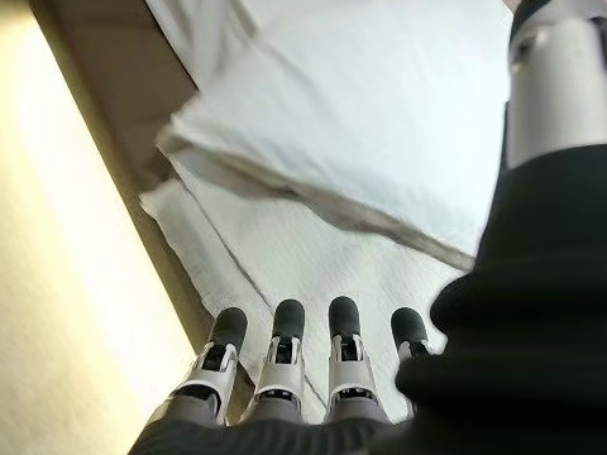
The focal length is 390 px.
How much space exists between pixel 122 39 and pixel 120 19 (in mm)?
47

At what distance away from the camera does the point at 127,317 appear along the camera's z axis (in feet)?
2.17

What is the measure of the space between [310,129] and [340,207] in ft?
0.34

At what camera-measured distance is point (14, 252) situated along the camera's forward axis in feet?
2.01

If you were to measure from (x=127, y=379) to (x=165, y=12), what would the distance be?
62.5 cm

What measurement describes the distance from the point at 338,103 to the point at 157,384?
1.729 ft

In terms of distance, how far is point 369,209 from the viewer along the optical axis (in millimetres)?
471

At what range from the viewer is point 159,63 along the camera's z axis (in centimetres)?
65.2

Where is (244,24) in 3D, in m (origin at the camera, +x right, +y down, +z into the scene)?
(-0.092, -0.323, 0.607)

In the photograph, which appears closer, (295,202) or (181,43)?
(295,202)

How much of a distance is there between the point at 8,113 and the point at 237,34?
0.44 meters

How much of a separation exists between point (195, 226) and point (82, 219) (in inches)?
11.51

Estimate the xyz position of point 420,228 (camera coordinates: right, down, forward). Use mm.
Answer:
(144, 0, 472)

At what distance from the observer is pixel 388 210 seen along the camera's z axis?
1.539ft

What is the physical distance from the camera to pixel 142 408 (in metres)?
0.62

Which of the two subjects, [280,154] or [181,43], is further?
[181,43]

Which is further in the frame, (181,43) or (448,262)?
(181,43)

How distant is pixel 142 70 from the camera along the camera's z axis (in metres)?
0.63

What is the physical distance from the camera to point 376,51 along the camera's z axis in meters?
0.56

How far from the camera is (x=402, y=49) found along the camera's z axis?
594 millimetres

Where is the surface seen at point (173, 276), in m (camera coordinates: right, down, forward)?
(-0.173, 0.064, 0.527)
